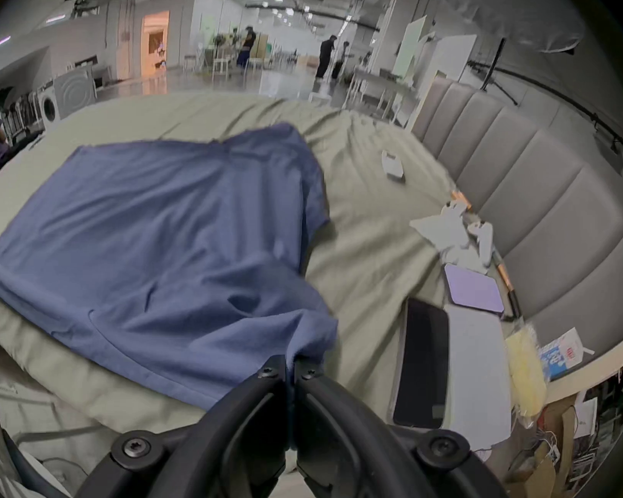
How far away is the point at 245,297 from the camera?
208 mm

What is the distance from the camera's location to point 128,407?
4.31 inches

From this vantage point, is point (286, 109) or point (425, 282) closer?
point (425, 282)

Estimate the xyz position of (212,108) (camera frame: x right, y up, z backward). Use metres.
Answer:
(-0.314, 0.481, -0.582)

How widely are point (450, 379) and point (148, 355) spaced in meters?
0.33

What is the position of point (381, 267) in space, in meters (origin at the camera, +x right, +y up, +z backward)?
(0.098, -0.025, -0.293)

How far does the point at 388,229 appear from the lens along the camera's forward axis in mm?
352

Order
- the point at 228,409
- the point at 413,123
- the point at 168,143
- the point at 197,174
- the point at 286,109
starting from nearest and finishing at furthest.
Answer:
1. the point at 228,409
2. the point at 197,174
3. the point at 168,143
4. the point at 286,109
5. the point at 413,123

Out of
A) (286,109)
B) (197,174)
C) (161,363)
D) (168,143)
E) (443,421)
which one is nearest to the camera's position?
(161,363)

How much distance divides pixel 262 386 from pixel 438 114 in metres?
1.02

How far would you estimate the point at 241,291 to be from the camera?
0.21m

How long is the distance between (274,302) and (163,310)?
11.4 cm

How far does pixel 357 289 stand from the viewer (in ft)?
0.85

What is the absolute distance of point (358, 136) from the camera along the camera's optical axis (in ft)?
2.07

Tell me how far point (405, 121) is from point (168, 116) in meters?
3.42

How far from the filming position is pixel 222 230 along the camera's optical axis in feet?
0.87

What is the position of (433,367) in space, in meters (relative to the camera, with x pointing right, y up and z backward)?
(0.147, -0.134, -0.205)

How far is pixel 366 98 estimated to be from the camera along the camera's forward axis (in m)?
4.14

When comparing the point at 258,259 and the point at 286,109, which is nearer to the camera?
the point at 258,259

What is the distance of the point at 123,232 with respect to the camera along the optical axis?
0.22 meters

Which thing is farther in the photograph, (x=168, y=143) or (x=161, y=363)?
(x=168, y=143)

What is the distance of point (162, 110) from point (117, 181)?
1.557 feet

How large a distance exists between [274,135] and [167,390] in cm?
50.6
